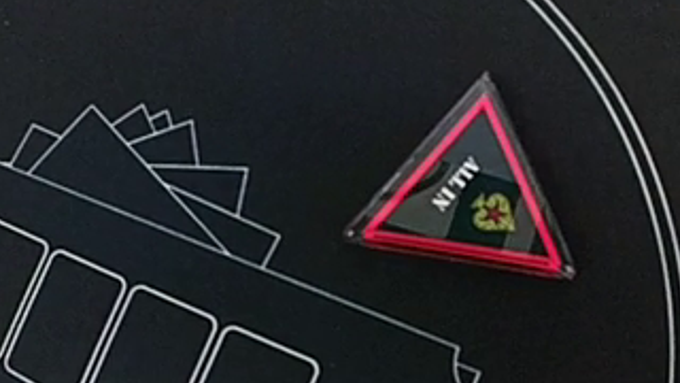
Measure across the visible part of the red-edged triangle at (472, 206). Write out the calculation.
Real size ≈ 5.7 cm
Edges: (412, 153), (552, 277)
Apparent size = √((552 − 412)² + (277 − 153)²) = 187 px
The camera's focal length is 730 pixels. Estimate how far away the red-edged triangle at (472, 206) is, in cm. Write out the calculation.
Depth = focal length × real size ÷ apparent size = 730 × 5.7 ÷ 187 = 22.3 cm
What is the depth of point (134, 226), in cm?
23.8
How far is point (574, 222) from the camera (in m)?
0.22
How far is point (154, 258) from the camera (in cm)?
23.5
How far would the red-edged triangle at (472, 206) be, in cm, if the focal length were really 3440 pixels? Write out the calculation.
Depth = focal length × real size ÷ apparent size = 3440 × 5.7 ÷ 187 = 104.9 cm
